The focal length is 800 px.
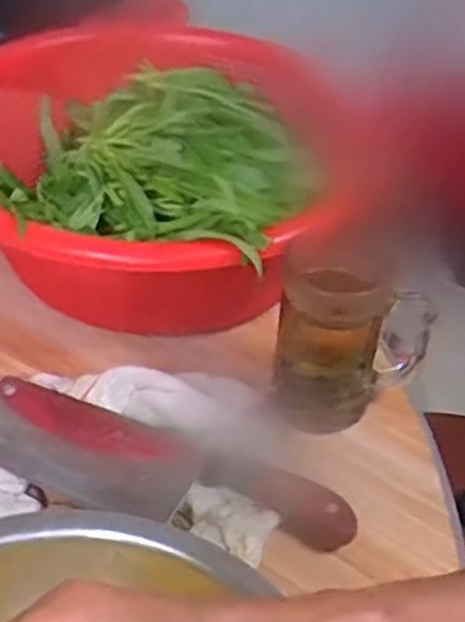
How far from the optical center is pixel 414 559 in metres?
0.516

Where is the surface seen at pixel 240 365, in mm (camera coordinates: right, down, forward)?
(7, 45, 656)

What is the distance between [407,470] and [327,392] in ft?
0.275

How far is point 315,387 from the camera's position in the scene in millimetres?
565

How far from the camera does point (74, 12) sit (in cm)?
129.9

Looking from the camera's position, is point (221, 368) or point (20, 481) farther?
point (221, 368)

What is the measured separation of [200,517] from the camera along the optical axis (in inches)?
20.45

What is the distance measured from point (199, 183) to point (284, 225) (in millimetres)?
68

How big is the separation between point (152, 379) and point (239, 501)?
11.4 centimetres

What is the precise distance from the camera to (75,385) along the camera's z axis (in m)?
0.598

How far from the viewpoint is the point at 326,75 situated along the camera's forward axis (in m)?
1.510

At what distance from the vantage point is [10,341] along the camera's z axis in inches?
26.34

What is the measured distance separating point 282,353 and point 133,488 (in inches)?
5.64

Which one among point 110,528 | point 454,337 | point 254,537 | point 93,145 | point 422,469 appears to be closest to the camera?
point 110,528

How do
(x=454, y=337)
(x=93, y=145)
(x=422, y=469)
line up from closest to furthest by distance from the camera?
(x=422, y=469)
(x=93, y=145)
(x=454, y=337)

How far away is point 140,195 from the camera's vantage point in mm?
583

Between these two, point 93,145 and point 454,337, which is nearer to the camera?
point 93,145

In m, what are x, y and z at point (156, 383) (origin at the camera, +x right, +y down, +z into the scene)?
(-0.055, 0.054, 0.586)

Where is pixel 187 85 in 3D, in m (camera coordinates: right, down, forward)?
(-0.035, -0.178, 0.661)

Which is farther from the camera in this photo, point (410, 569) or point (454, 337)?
point (454, 337)

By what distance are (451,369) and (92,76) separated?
120.2 centimetres

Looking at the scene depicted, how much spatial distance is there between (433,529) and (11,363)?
0.351 meters

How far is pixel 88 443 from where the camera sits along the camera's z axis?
0.572m
